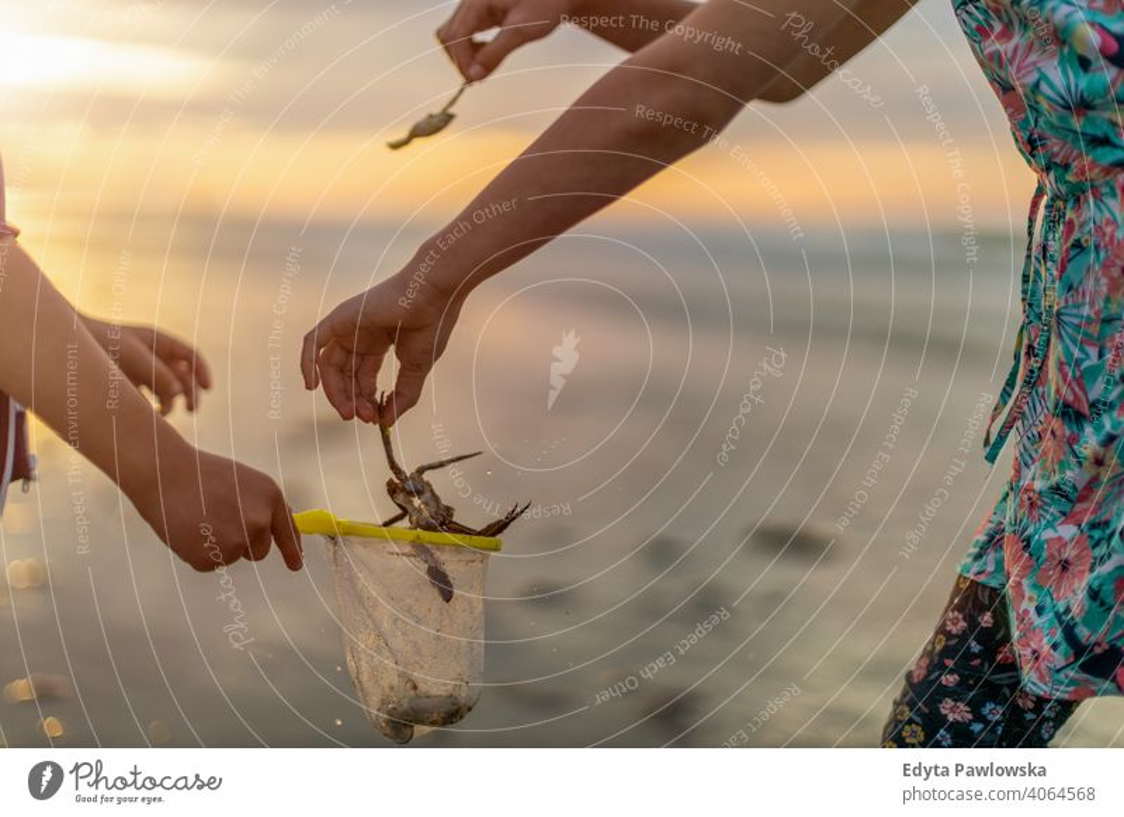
Can u tell how long the plastic net near 410,625 is
A. 0.31 m
B. 0.08 m
C. 0.60 m
D. 0.16 m
=> D. 0.16 m
What's the real length of the crab near 432,507, longest dimension?
A. 0.69 m
B. 0.17 m
C. 0.34 m
D. 0.08 m
=> B. 0.17 m
Do you know how wide the plastic net near 410,625 is?
A. 0.11 m
B. 0.06 m
C. 0.22 m
=> A. 0.11 m
How wide is the crab near 432,507 from the gripper's point of view?
A. 0.10 m
B. 0.06 m
C. 0.17 m
=> A. 0.10 m
Please estimate how far the plastic net near 410,625 lies from the yellow rim near 380,532.
A. 0.09 m
B. 0.19 m
C. 0.40 m
=> A. 0.09 m
Can you estimate how long the yellow rim is?
A. 0.16 m
B. 0.11 m
C. 0.07 m
D. 0.05 m
=> A. 0.16 m
